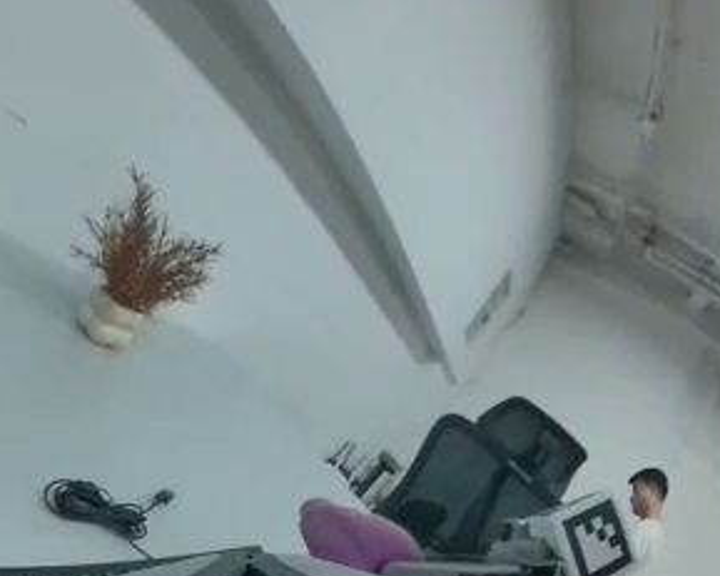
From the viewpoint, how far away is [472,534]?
41.80 inches

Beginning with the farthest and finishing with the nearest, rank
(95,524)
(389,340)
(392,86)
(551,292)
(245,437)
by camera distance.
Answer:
(551,292), (389,340), (392,86), (245,437), (95,524)

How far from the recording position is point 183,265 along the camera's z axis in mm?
591

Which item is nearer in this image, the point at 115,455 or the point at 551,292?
the point at 115,455

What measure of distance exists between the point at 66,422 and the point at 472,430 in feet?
3.547

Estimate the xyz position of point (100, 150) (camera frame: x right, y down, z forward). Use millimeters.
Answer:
(-546, -338, 708)

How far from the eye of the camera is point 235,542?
13.17 inches

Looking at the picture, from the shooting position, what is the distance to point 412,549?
0.263 meters

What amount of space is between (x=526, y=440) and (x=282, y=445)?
28.61 inches

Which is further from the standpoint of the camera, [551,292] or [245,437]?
[551,292]

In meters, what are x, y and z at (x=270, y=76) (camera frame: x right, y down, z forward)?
(-0.206, -0.573, 0.964)

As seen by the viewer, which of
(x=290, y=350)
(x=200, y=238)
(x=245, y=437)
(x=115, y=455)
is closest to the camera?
(x=115, y=455)

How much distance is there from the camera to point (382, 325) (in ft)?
6.751

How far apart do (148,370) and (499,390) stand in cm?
314.4

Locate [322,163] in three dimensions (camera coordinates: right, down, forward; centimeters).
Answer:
(-10.8, -40.5, 124.2)

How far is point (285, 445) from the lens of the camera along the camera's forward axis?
2.556 feet

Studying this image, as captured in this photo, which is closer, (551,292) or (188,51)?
(188,51)

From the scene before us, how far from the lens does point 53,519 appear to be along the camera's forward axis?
0.180 m

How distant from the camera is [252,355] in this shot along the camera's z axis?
55.40 inches

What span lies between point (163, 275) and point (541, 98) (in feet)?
6.901

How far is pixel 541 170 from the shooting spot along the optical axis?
2380mm

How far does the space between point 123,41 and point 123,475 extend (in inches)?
33.53

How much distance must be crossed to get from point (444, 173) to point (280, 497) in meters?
1.354
